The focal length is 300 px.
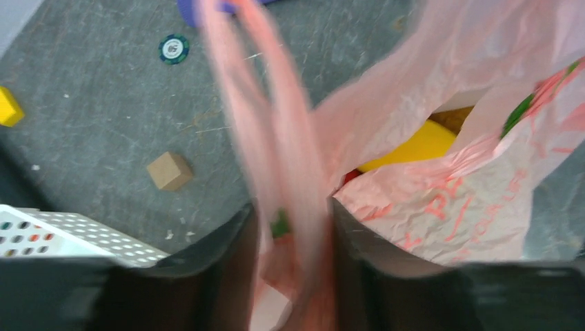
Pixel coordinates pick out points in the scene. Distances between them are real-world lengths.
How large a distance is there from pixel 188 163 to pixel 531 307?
34.8 centimetres

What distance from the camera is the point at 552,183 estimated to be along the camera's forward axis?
290 millimetres

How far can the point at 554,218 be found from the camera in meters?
0.29

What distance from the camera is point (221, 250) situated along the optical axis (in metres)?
0.08

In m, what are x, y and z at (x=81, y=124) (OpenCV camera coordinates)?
(-0.272, -0.053, 0.372)

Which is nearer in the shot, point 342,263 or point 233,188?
point 342,263

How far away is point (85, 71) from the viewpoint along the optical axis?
1.254 feet

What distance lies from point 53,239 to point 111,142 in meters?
0.13

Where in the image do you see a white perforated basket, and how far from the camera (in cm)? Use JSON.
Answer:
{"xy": [63, 231], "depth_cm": 26.2}

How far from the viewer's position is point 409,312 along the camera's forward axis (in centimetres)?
4.8

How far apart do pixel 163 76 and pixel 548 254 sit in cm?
45.7

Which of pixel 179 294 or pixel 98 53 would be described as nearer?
pixel 179 294

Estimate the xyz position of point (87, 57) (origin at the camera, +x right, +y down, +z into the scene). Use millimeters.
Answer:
(-273, -142, 385)

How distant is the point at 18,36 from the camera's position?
1.327 ft

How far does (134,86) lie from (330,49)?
0.24 metres

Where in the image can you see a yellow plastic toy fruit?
(420,141)

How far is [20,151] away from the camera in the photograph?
378mm

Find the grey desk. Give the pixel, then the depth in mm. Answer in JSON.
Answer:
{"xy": [103, 103], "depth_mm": 371}

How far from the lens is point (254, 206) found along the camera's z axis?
129mm

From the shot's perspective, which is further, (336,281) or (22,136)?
(22,136)
